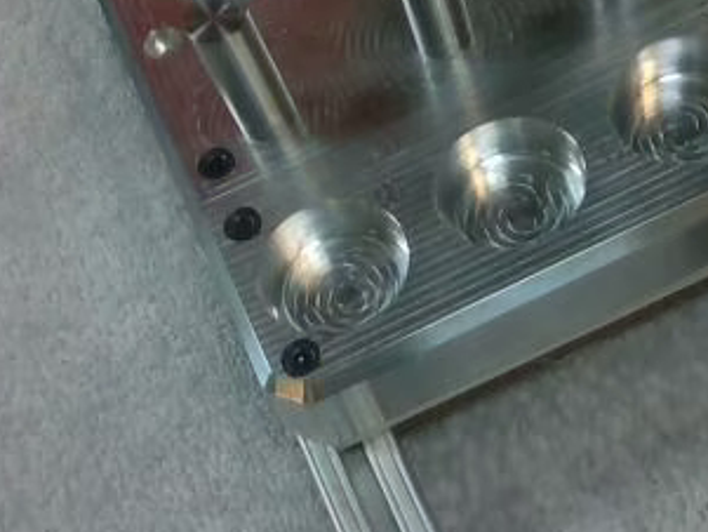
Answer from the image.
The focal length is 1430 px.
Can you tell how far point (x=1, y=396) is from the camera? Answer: around 17.8 inches
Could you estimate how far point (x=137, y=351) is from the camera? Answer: around 17.6 inches
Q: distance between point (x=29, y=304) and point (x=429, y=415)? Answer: around 5.4 inches
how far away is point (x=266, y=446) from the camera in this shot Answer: around 16.6 inches
